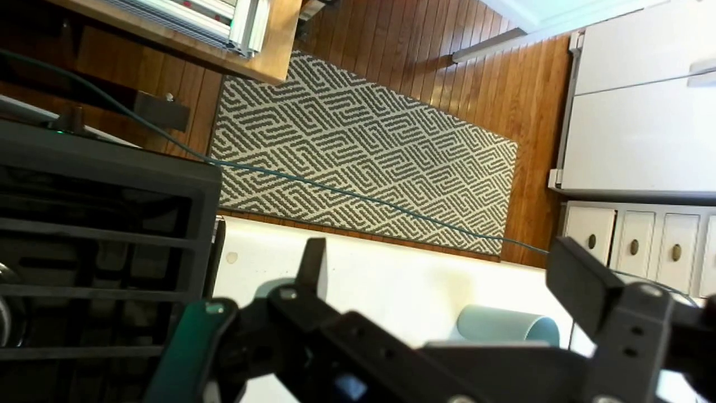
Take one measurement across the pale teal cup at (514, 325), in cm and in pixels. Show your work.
Physical size ≈ 14.1 cm
Edges: (456, 323), (557, 327)
Size in the image = sqrt((557 - 456)^2 + (327 - 323)^2) = 101 px
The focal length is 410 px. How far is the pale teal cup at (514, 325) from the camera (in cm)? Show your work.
Depth = focal length * physical size / size in the image = 410 * 14.1 / 101 = 57.2 cm
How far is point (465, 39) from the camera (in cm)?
206.6
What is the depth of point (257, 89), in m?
1.449
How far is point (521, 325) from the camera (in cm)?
53.8
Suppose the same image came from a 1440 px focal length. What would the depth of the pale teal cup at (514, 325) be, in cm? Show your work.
Depth = focal length * physical size / size in the image = 1440 * 14.1 / 101 = 201.0 cm
